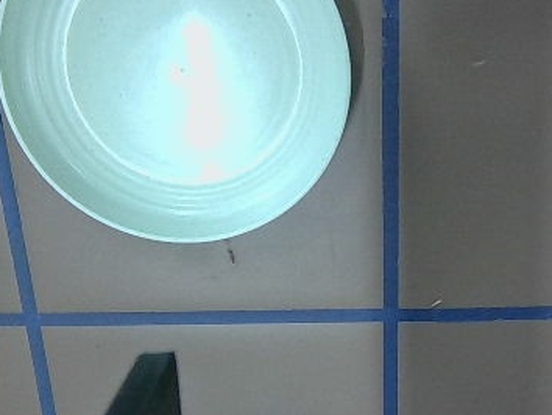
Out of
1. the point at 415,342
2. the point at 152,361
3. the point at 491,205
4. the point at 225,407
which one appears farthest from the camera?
the point at 225,407

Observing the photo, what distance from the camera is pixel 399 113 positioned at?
1.394 feet

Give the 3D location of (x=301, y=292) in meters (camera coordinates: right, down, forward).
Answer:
(0.017, 0.055, 0.475)

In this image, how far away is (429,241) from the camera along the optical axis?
1.485ft

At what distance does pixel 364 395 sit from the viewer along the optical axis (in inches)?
19.65

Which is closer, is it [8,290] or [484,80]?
[484,80]

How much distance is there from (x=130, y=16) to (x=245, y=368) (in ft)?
0.79

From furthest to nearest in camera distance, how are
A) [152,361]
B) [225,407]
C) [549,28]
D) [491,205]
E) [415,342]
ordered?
[225,407] → [415,342] → [491,205] → [549,28] → [152,361]

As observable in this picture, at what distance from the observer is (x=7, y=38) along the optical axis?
0.41 metres

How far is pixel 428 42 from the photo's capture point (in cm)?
40.8

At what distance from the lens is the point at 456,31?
1.326 feet

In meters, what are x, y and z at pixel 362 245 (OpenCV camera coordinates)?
(0.055, 0.024, 0.459)

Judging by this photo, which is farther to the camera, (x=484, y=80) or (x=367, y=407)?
(x=367, y=407)

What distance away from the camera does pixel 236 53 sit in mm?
417

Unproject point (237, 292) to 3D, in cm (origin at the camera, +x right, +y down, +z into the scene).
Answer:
(-2.4, 5.5, 48.0)

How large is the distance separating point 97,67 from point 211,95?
0.07 m

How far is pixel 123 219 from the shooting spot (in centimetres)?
44.1

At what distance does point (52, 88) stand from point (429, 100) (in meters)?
0.22

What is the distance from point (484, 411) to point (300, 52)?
27.5 centimetres

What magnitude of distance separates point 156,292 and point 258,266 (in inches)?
2.75

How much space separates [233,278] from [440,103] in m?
0.17

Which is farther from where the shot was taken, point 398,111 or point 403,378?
point 403,378

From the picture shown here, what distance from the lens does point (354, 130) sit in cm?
43.2
